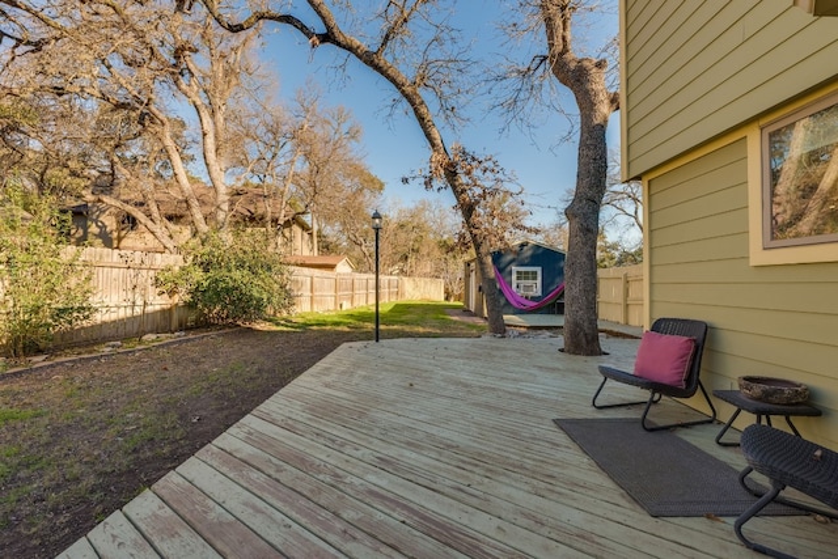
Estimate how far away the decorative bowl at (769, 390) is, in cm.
191.4
